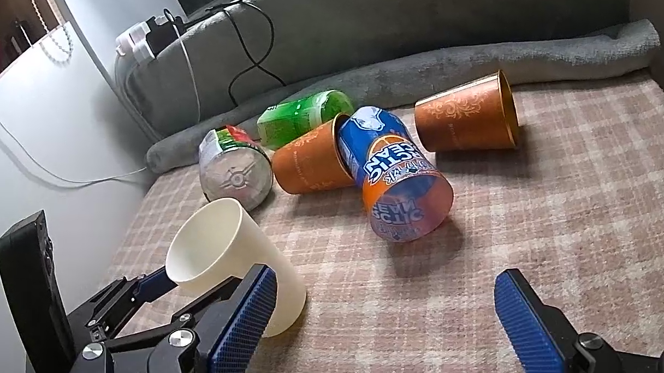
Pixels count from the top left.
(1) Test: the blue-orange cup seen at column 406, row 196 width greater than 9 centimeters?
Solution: No
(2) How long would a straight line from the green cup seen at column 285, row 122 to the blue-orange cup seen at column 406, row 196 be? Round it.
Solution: 21 centimeters
